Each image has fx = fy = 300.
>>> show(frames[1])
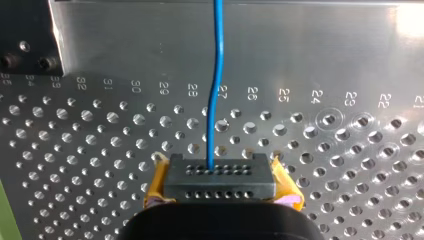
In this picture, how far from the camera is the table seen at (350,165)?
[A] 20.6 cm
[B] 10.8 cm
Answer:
[A]
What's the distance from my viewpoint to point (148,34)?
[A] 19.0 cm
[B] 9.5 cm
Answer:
[A]
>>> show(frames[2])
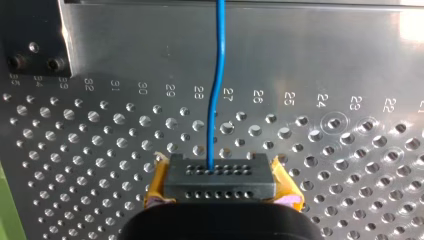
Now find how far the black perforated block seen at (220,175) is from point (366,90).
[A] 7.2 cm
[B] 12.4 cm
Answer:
[B]
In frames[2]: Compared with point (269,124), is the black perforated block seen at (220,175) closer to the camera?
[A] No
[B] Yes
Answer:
[B]
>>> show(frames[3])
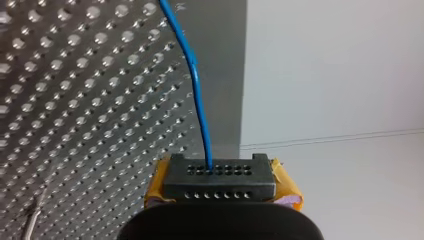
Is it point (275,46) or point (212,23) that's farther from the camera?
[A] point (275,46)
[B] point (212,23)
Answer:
[A]
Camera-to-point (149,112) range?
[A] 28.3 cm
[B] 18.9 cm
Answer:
[A]
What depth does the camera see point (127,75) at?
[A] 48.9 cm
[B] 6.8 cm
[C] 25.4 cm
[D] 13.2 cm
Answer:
[C]
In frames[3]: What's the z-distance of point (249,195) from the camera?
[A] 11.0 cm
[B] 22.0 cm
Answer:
[A]
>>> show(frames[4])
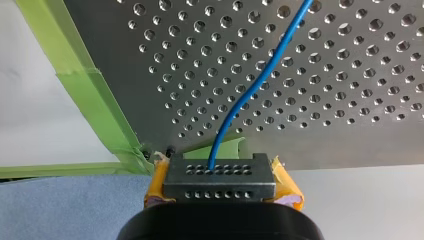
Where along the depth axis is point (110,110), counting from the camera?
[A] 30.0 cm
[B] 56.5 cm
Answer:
[A]
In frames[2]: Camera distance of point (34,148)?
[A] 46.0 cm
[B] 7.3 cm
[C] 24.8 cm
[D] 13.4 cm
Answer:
[C]
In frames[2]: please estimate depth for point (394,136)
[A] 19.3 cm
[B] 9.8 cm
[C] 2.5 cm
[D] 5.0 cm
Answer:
[A]
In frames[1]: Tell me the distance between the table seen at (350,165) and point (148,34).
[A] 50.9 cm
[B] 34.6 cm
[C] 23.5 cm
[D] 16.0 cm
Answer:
[D]
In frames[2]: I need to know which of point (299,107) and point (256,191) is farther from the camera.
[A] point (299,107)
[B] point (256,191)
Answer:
[A]
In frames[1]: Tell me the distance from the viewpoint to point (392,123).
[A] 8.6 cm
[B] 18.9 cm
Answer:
[B]
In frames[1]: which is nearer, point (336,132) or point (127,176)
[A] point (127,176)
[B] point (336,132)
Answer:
[B]
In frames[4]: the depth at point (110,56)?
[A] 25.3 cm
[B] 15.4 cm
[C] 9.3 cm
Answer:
[A]
